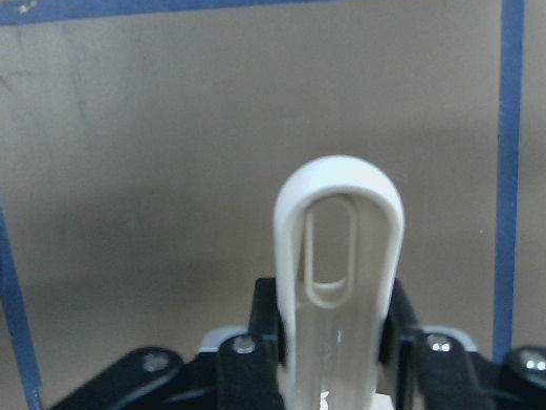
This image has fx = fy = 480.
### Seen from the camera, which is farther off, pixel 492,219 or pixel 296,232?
Pixel 492,219.

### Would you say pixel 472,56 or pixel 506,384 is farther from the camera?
Pixel 472,56.

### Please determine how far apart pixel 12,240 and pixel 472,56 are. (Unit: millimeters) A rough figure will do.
Approx. 220mm.

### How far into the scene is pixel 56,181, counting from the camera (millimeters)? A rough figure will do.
Approx. 218mm.

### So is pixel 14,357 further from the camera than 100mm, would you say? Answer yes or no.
Yes.

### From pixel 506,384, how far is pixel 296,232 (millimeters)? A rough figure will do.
Approx. 59mm.

